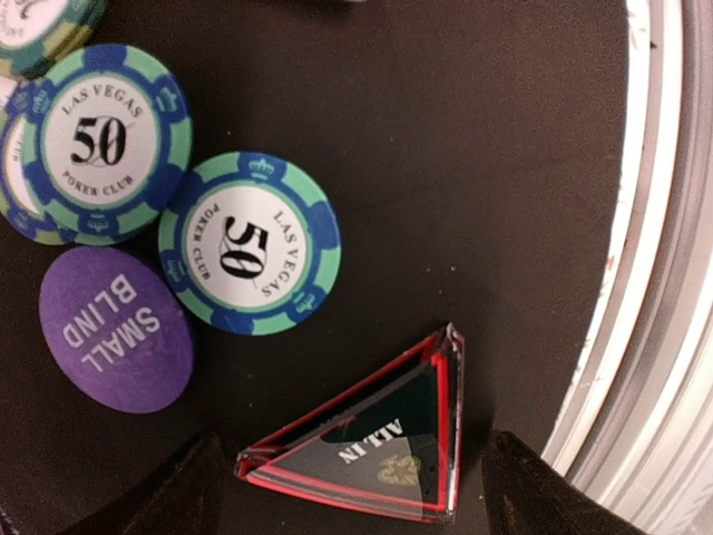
- jaw tips to the metal table rail at (657, 279) forward along the gripper's axis: 0.033 meters.
- in-plane offset from the gripper axis to the metal table rail at (657, 279): Right 0.111 meters / up 0.035 meters.
